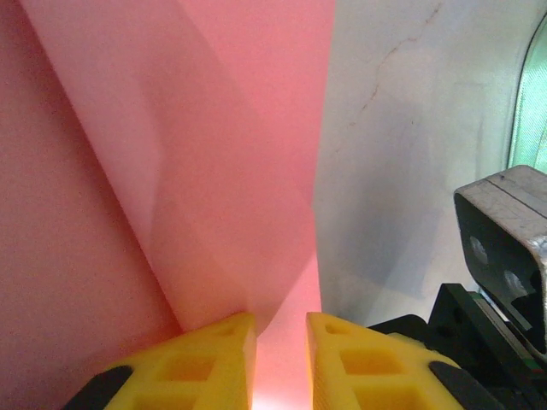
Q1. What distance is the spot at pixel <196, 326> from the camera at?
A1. approx. 8.4 cm

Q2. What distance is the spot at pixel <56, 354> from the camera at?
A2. approx. 6.3 cm

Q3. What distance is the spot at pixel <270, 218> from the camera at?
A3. approx. 9.3 cm

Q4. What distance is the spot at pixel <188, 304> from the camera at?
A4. approx. 8.0 cm

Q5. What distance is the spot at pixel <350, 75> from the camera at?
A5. approx. 11.4 cm

